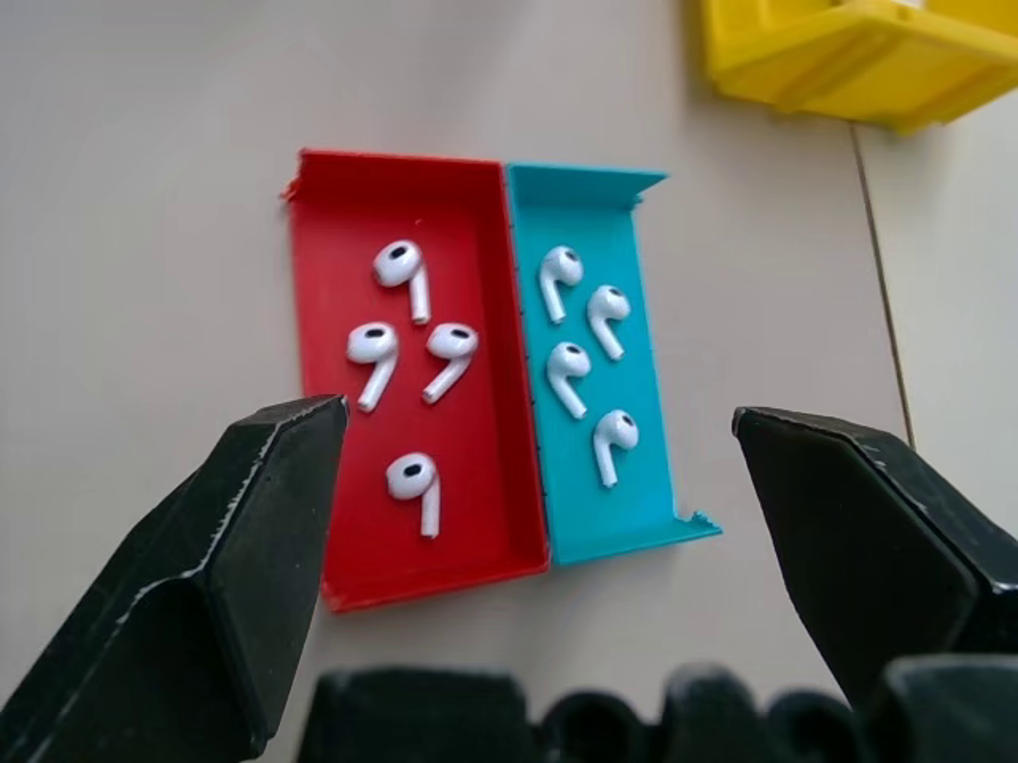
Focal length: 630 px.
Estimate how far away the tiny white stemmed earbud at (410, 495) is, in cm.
21.9
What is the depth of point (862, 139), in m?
0.343
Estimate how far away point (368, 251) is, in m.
0.231
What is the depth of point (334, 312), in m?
0.224
